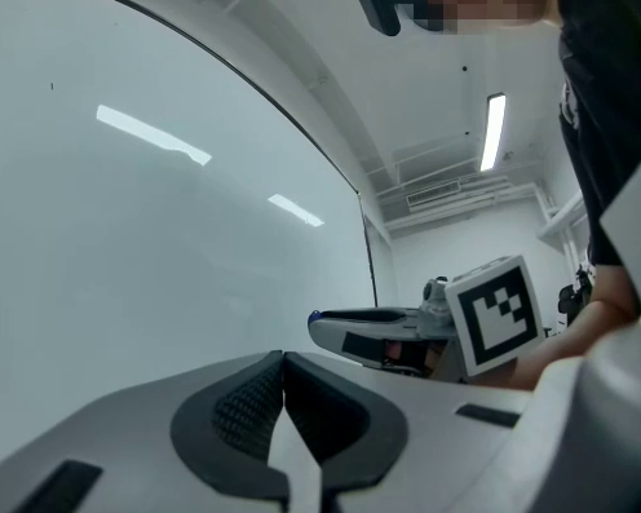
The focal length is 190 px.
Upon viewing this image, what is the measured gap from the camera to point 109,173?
3.97 inches

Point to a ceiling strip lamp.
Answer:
(496, 133)

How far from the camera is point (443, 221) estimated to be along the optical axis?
3.677 metres

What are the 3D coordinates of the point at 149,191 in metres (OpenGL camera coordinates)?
(-0.157, 0.062, -0.134)

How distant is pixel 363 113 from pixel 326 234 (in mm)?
2476

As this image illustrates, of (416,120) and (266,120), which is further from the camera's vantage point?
(416,120)

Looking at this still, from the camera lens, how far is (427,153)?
2.822 meters

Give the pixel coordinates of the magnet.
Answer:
(314,312)

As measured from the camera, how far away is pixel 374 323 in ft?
0.558

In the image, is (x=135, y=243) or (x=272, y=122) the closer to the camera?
(x=135, y=243)

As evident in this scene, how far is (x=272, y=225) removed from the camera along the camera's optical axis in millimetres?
282

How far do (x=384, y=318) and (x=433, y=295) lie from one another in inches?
2.36

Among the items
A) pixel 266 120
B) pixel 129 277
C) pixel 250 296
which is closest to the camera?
pixel 129 277

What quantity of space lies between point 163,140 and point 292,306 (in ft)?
0.904

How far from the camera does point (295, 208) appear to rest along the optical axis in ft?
1.139

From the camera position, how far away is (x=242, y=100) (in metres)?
0.277

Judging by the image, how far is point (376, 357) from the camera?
15.2cm

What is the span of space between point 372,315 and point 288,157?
33.5cm

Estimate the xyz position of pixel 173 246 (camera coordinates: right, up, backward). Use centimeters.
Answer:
(-13.6, 1.0, -15.0)
